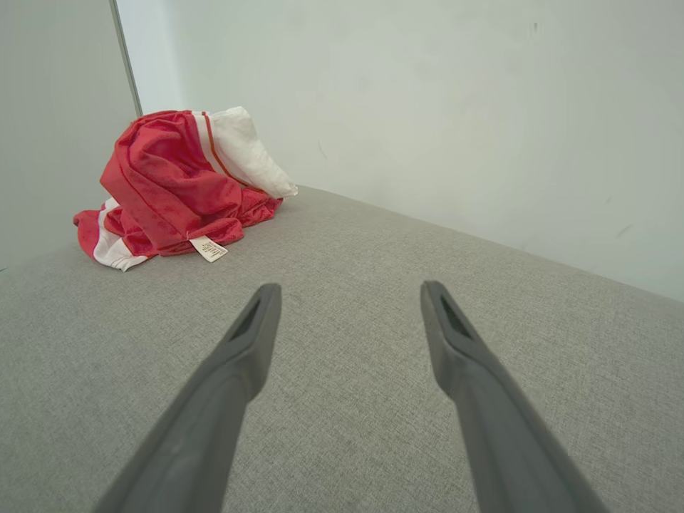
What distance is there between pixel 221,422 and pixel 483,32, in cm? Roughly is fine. 62 centimetres
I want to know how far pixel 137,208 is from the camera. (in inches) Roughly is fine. 13 inches
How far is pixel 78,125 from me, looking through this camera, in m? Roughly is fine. 0.95 metres
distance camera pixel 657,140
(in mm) 419 millimetres
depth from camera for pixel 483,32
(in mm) 516 millimetres
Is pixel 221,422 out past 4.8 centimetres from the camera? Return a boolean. true
